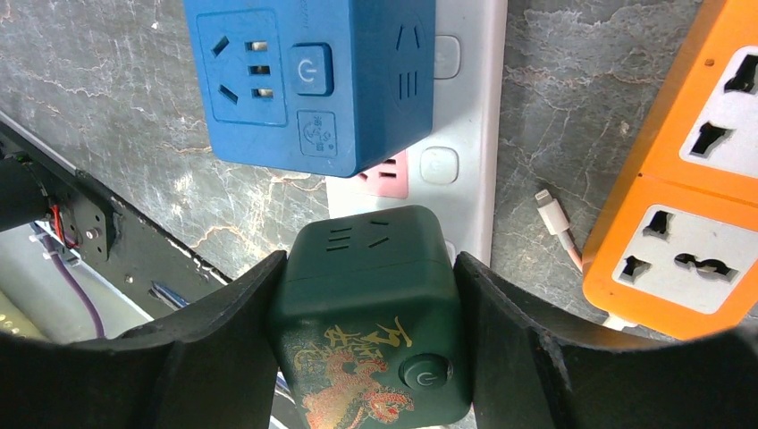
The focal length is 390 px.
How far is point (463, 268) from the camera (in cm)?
13.0
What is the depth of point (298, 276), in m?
0.117
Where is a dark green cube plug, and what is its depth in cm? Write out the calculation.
Position in the image: (366, 323)
Opposite edges: (270, 337), (461, 310)
Size in the image = √((461 - 270)² + (337 - 310)²) = 193 px
True size ≈ 5.3 cm
Depth = focal length · true size / size in the image = 390 · 5.3 / 193 = 10.7 cm
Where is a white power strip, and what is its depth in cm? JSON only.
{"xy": [453, 156], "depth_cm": 15.5}
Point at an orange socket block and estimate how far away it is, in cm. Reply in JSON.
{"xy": [686, 178], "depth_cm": 12.3}
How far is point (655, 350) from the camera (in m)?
0.043
